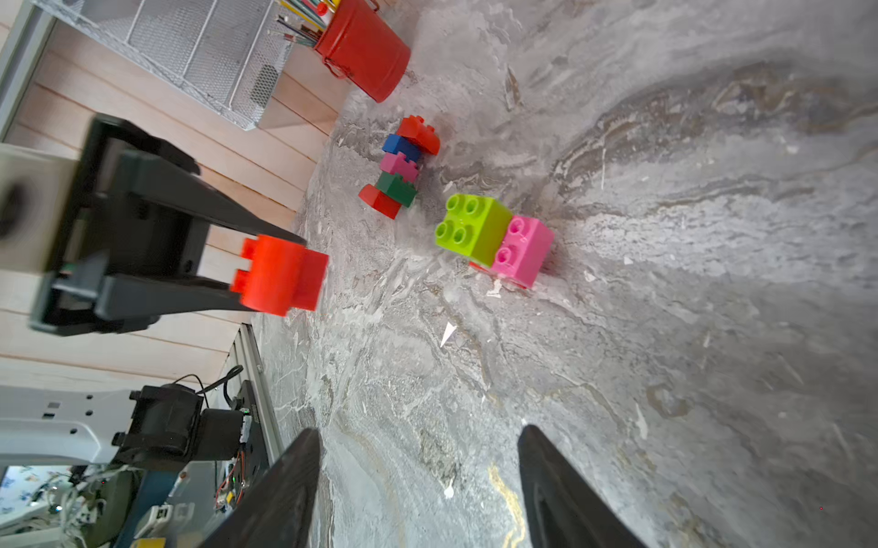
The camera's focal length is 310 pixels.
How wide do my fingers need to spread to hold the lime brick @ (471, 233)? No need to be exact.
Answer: 4 centimeters.
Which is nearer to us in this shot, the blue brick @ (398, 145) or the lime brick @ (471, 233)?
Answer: The lime brick.
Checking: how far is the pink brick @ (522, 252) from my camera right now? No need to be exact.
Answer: 16 centimeters.
